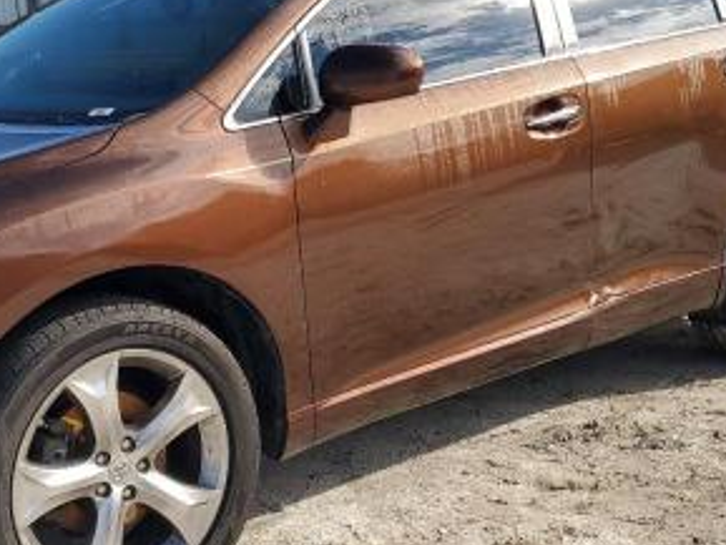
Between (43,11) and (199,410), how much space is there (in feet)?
6.46

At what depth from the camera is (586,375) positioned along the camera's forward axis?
505cm

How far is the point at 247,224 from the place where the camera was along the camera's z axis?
3.27m

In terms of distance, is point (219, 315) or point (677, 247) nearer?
point (219, 315)

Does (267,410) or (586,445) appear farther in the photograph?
(586,445)

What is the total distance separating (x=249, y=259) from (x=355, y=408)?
58cm

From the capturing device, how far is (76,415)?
300 centimetres

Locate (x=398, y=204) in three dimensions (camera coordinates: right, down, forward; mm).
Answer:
(94, -186, 3586)

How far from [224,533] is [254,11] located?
4.67 feet

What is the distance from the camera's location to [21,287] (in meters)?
2.85

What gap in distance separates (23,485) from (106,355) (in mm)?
350

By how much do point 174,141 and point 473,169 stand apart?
967mm

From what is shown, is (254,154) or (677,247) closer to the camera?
(254,154)

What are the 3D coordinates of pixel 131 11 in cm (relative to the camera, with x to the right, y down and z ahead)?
(-72, -81, 399)

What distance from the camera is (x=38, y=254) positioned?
2.88 meters

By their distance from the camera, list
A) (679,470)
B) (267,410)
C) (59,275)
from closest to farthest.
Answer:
(59,275), (267,410), (679,470)

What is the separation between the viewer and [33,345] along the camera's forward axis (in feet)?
9.38

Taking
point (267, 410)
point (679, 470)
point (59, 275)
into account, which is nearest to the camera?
point (59, 275)

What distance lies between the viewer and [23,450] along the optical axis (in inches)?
113

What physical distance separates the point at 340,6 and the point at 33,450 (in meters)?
1.53

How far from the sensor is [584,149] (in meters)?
4.10

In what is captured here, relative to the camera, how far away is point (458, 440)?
14.4 ft

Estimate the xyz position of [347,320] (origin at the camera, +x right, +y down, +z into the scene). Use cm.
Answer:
(-4, 13, 351)
